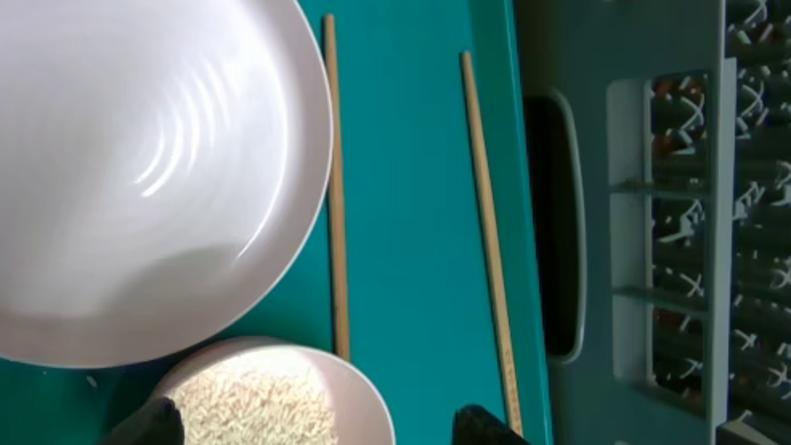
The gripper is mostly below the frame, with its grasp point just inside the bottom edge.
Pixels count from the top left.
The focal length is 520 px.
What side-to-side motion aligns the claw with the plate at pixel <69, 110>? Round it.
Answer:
That's 10 cm to the left.
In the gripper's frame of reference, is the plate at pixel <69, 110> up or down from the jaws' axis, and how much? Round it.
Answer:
Shift 3 cm up.
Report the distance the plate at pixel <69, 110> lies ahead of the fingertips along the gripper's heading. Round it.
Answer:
Looks like 14 cm.
